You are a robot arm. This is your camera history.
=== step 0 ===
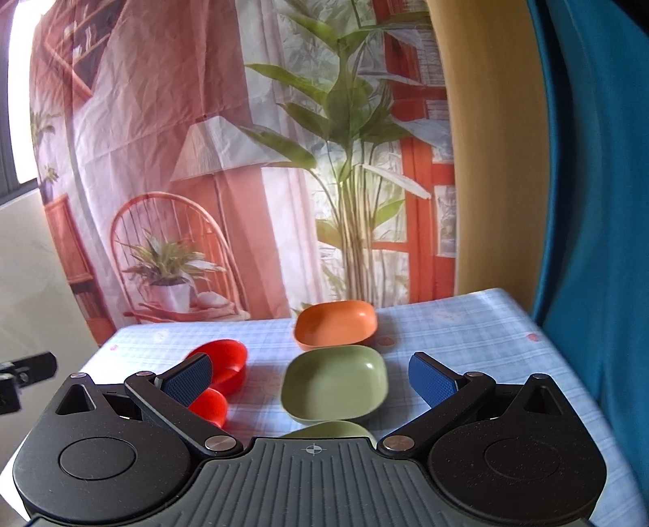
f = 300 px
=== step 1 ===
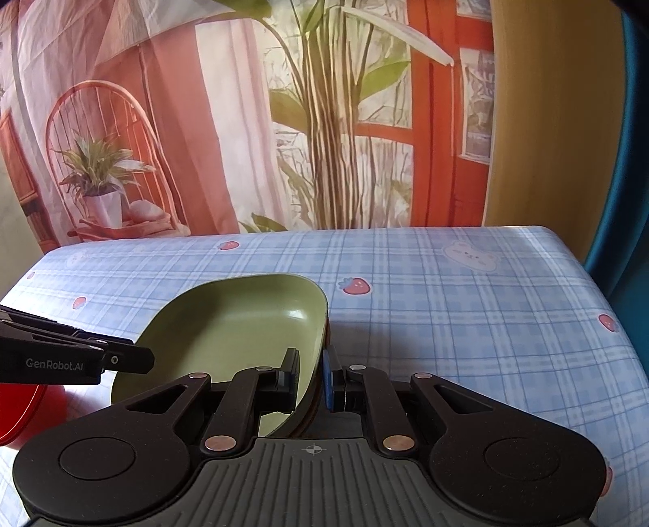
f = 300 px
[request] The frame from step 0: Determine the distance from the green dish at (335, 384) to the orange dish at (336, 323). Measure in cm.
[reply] 16.9 cm
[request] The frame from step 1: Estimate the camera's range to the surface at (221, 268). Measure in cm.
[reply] 34.1 cm
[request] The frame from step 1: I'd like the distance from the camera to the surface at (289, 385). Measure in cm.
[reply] 9.9 cm
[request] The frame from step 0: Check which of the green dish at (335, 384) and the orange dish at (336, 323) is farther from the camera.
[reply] The orange dish
